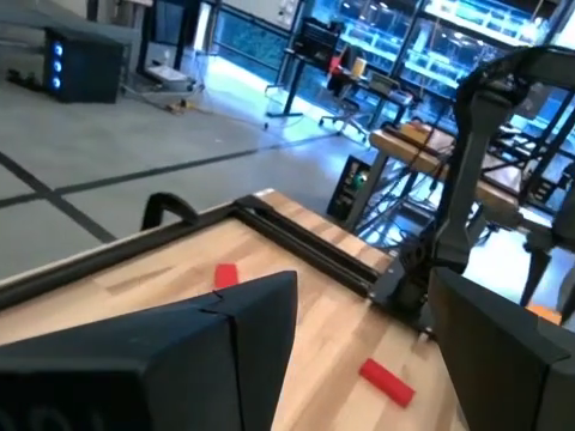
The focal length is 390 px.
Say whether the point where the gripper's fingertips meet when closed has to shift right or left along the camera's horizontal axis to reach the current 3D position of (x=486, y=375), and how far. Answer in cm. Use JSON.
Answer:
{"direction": "right", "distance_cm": 1.7}

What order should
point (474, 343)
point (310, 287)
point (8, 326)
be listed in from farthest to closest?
point (310, 287)
point (8, 326)
point (474, 343)

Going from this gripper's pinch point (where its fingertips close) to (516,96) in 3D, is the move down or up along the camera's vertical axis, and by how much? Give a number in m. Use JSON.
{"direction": "up", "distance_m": 0.200}

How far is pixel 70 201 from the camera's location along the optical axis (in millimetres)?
2152

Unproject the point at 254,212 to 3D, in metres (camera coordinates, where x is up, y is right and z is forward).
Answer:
(0.006, -0.064, 0.794)

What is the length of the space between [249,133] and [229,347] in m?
4.138

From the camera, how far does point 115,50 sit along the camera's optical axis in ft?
10.837

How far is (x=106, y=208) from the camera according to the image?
2202mm

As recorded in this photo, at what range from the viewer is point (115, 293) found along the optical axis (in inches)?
20.64

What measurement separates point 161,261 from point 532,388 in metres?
0.595

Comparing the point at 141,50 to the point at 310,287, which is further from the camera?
the point at 141,50

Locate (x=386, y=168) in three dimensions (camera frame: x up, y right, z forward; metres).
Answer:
(0.271, 0.569, 2.183)

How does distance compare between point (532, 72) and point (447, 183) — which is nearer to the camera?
point (532, 72)

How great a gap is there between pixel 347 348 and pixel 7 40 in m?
3.712

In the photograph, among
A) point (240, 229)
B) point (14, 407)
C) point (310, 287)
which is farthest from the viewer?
point (240, 229)

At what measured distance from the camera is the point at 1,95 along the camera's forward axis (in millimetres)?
3004

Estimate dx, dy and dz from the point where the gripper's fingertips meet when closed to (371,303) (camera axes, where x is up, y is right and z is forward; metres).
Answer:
(-0.135, 0.129, 0.565)

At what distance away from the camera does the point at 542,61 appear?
460 millimetres

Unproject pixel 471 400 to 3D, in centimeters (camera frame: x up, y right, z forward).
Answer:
(-3.9, 3.9, 7.8)

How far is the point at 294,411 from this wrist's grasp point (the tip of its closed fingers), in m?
0.398

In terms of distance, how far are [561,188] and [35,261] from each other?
2.977m

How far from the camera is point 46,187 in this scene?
7.212 ft

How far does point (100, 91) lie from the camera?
3.406m

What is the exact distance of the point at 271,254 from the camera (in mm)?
712

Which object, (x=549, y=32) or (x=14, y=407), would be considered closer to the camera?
(x=14, y=407)

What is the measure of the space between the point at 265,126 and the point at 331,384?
4204mm

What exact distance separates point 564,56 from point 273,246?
0.531 m
